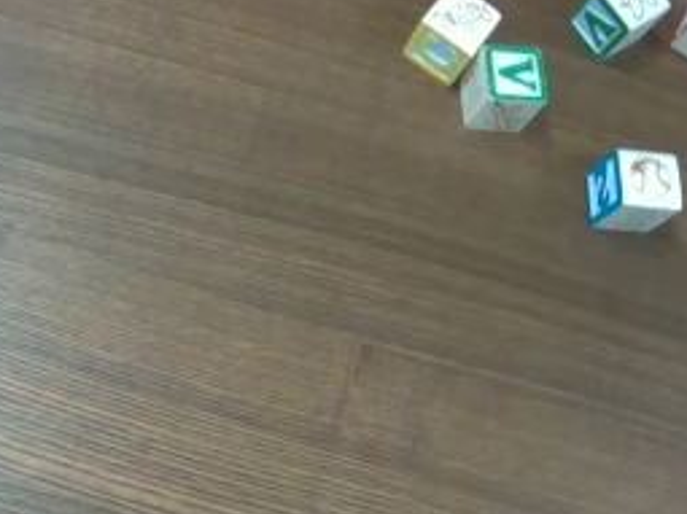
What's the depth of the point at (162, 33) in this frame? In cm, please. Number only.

43.1

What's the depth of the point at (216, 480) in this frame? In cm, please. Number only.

36.1

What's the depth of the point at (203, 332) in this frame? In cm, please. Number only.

38.2

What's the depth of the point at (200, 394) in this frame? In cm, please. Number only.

37.3

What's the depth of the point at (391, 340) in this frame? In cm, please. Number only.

40.4

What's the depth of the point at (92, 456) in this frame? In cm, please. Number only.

35.1

